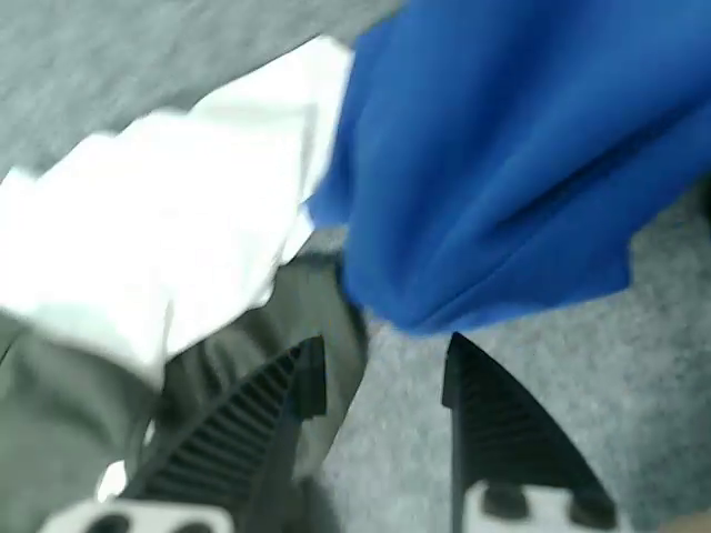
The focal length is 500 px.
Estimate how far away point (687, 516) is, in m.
0.19
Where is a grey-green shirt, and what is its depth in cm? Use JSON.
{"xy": [301, 311], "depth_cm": 19.6}
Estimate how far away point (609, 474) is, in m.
0.19
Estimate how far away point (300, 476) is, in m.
0.21
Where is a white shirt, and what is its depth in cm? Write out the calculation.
Position in the image: (167, 232)
Edges: (147, 116), (234, 318)
Span in the image = √((234 − 147)² + (318 − 116)²) = 220 px
Actual span ≈ 8.2 cm
Depth = focal length × actual span ÷ span in the image = 500 × 8.2 ÷ 220 = 18.6 cm
